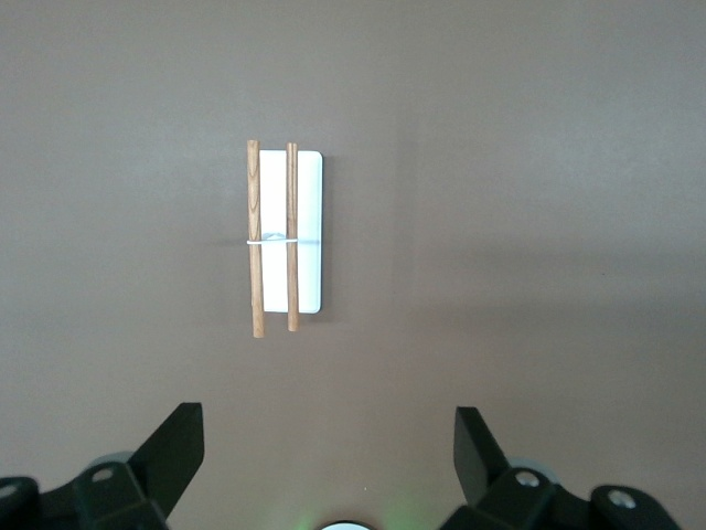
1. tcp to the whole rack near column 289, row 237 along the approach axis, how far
0.397 m
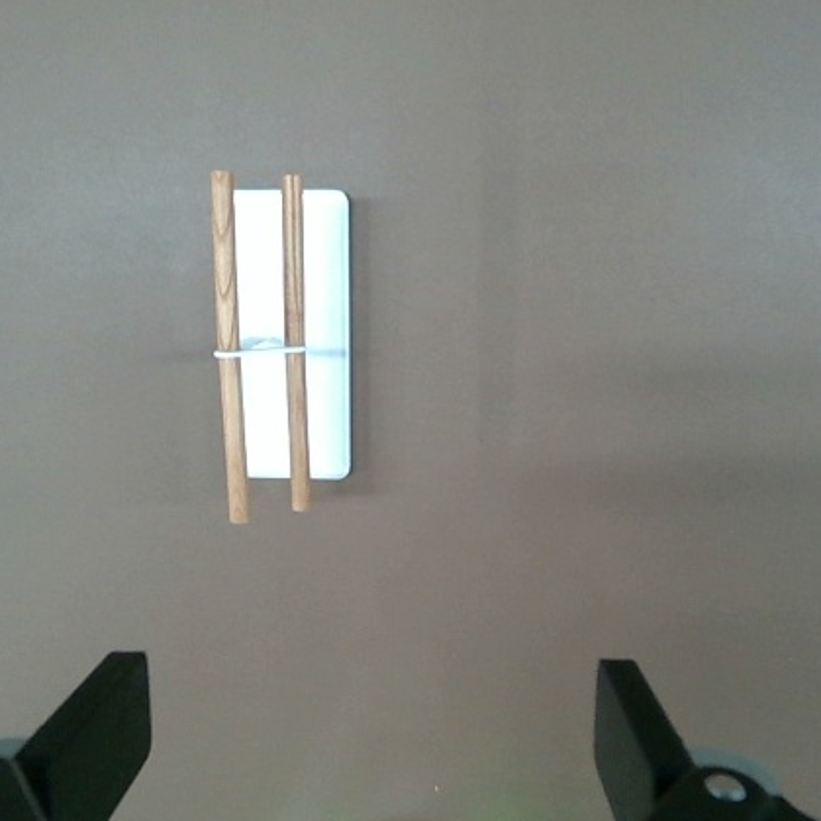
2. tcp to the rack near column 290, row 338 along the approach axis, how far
0.396 m
